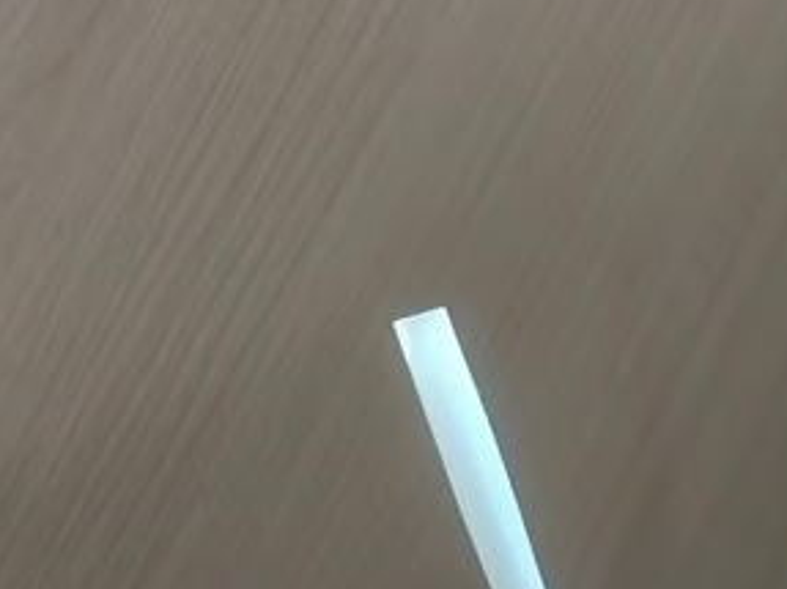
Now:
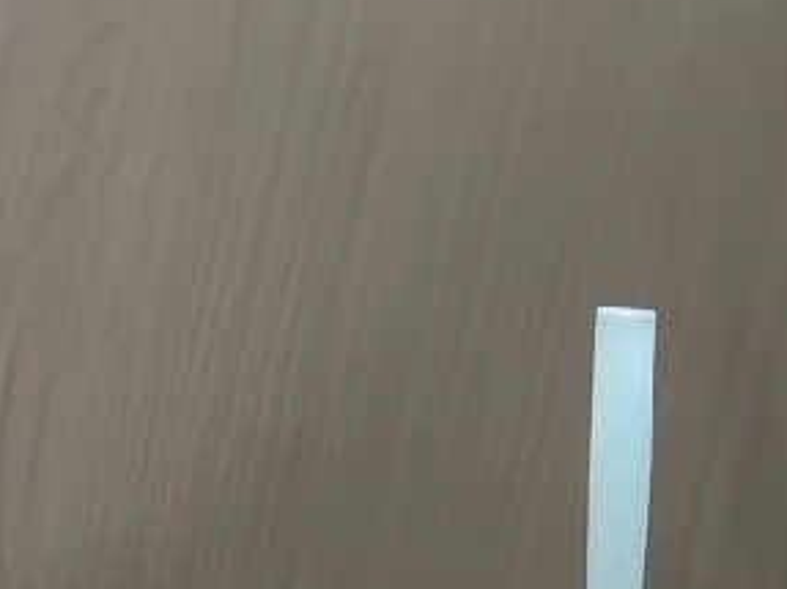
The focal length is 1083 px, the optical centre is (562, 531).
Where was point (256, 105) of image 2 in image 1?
[266, 55]
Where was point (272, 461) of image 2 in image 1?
[182, 419]
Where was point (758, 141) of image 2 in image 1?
[715, 239]
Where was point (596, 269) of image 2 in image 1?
[542, 317]
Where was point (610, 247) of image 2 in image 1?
[560, 299]
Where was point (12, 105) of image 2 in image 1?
out of view
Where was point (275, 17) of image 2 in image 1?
out of view
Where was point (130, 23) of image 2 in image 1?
out of view
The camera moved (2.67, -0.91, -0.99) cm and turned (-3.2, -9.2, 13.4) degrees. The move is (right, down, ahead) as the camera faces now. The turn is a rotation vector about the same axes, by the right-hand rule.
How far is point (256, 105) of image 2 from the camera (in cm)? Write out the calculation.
In image 1: (266, 55)
Lens distortion: small
Corrected for the turn = (266, 55) rotated by (3.2, 9.2, -13.4) degrees = (334, 63)
Shift in x = 334 - 256 = 78 px
Pixels from centre = 334 - 562 = -228 px
Depth = (focal length * move right - pixels from centre * move ahead) / shift = (1083 * 2.67 - (-228) * (-0.99)) / 78 = (2891.61 - 225.72) / 78 = 2665.89 / 78 = 34.2 cm
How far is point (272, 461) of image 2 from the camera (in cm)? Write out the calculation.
In image 1: (182, 419)
Lens distortion: small
Corrected for the turn = (182, 419) rotated by (3.2, 9.2, -13.4) degrees = (344, 432)
Shift in x = 344 - 272 = 72 px
Pixels from centre = 344 - 562 = -218 px
Depth = (focal length * move right - pixels from centre * move ahead) / shift = (1083 * 2.67 - (-218) * (-0.99)) / 72 = (2891.61 - 215.82) / 72 = 2675.79 / 72 = 37.2 cm
